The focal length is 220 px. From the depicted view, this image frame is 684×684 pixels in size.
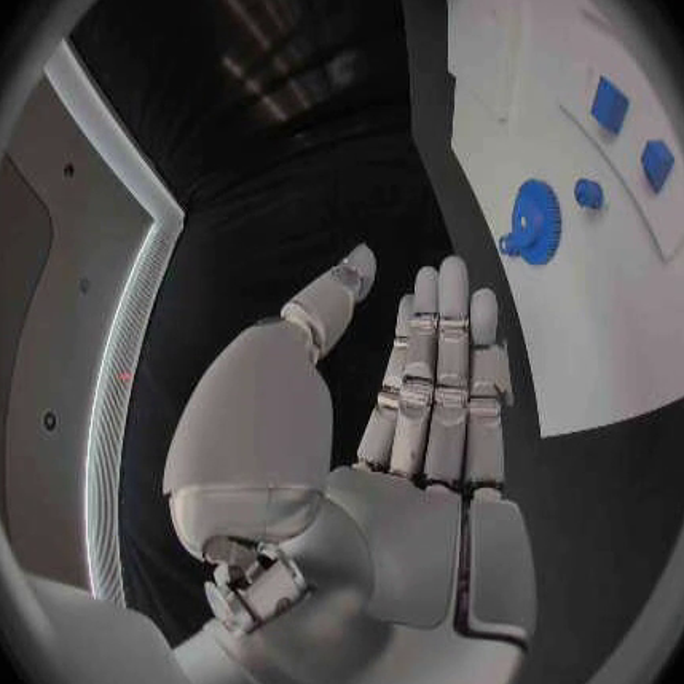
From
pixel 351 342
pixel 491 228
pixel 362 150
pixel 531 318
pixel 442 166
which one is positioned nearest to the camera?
pixel 531 318

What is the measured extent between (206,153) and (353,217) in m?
1.234

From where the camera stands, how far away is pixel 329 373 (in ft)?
2.331

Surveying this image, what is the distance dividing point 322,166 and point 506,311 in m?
1.212

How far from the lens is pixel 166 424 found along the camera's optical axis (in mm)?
861

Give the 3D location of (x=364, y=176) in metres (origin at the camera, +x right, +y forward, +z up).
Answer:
(0.109, 0.975, 0.668)

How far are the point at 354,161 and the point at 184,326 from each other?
117.9 centimetres

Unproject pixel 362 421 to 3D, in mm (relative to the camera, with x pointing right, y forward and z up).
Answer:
(62, 635, -192)

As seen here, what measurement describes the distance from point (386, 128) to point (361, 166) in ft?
1.043

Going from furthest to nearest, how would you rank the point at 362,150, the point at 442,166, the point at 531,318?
1. the point at 362,150
2. the point at 442,166
3. the point at 531,318

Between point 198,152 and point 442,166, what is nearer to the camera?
point 442,166

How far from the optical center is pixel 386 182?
921 mm

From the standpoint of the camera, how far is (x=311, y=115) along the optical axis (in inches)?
42.92

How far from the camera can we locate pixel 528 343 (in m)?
0.156

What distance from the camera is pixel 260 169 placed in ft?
4.184

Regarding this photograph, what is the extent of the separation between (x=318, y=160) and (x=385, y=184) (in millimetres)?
486

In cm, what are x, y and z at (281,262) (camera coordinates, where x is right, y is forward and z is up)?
(-27.2, 93.3, 28.6)

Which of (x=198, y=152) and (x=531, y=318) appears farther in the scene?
(x=198, y=152)

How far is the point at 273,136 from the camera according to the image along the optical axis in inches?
46.20

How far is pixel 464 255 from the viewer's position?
0.323m

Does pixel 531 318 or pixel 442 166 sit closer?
pixel 531 318

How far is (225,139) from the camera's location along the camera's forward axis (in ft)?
3.673

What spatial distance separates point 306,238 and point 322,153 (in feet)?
1.923
